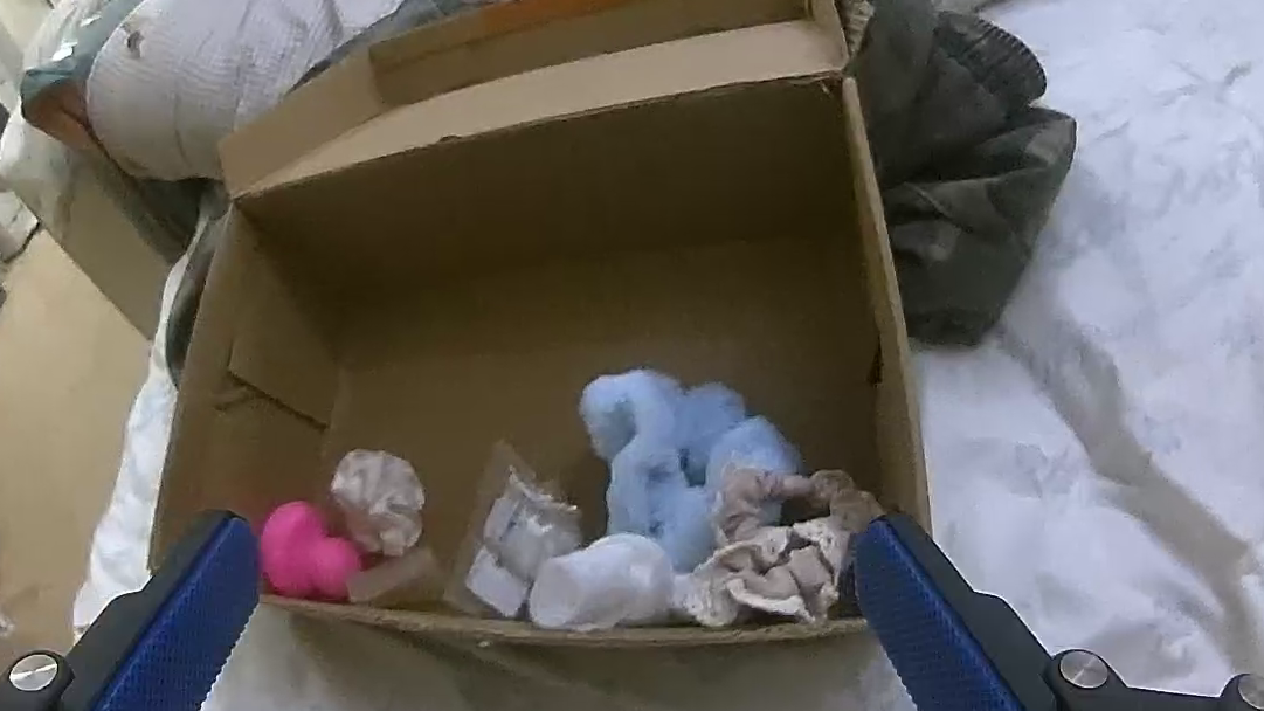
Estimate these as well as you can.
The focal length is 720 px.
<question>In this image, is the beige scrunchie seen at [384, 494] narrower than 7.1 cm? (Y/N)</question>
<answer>Y</answer>
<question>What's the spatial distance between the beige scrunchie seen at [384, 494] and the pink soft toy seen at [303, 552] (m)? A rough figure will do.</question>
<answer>0.05 m</answer>
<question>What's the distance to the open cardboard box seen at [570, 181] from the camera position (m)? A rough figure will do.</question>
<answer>0.30 m</answer>
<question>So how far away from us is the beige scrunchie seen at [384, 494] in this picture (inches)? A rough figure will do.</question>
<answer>12 in</answer>
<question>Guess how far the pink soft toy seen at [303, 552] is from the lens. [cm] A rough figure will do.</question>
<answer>30 cm</answer>
